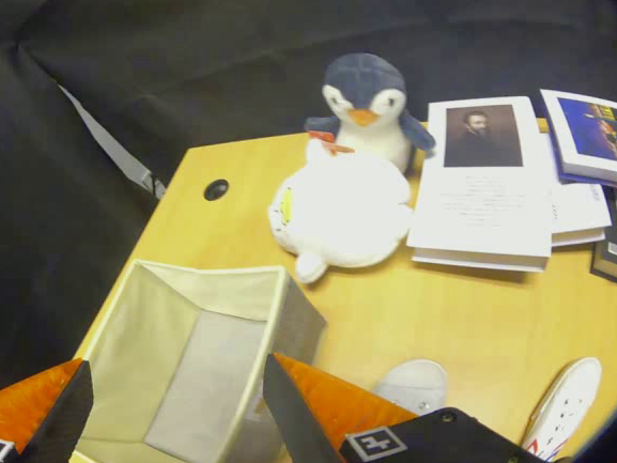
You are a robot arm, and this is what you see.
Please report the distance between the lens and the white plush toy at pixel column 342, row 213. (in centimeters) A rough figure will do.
Its depth is about 44 centimeters.

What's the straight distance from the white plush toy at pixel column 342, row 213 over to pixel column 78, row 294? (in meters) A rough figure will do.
About 0.85 meters apart.

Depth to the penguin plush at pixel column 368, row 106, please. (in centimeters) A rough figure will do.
Looks like 42 centimeters.

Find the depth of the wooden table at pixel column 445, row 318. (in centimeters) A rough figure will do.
41 centimeters from the camera.

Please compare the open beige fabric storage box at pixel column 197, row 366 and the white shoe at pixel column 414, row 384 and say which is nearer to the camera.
Looks like the white shoe.

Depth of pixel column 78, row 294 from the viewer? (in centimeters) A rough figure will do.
That's 85 centimeters.

